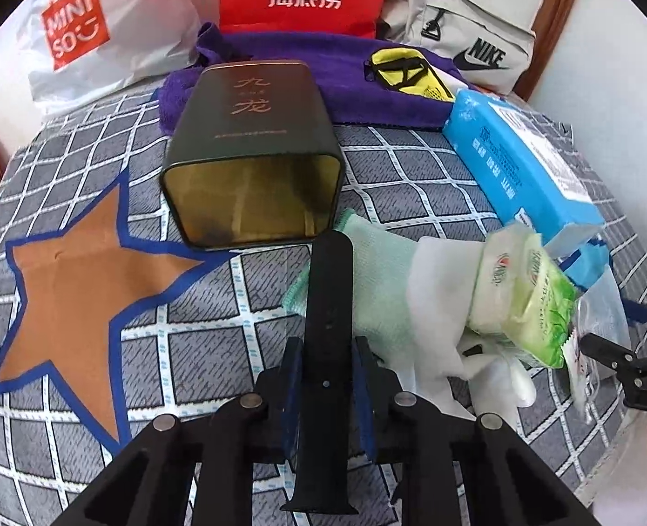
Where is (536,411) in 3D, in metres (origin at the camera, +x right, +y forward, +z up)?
(0.131, 0.122, -0.090)

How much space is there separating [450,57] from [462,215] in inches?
14.19

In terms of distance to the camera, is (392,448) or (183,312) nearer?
(392,448)

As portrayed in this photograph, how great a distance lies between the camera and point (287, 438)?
0.220ft

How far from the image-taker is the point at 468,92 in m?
0.201

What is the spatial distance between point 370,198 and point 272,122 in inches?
3.53

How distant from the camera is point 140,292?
0.422ft

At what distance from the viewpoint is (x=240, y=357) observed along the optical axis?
0.395 ft

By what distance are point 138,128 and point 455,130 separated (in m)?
0.293

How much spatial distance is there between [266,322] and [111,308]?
86mm

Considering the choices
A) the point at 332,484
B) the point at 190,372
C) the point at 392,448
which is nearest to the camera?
the point at 392,448

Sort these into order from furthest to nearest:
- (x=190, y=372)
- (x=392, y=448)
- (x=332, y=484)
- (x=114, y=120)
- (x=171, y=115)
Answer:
(x=114, y=120) > (x=171, y=115) > (x=190, y=372) > (x=332, y=484) > (x=392, y=448)

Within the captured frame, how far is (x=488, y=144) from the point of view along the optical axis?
0.192 m

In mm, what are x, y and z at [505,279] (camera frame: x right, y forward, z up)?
(76, 102, -6)

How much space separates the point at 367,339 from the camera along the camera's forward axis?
116 mm

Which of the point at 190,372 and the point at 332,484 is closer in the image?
the point at 332,484

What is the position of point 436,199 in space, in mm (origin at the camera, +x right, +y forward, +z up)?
(83, 195, 47)

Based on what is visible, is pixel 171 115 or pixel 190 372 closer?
pixel 190 372

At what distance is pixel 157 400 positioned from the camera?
10.2cm

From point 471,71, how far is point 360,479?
565 millimetres

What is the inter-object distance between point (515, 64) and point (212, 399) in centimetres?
66.2

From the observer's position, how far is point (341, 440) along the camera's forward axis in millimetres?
97

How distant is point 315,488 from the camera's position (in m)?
0.084
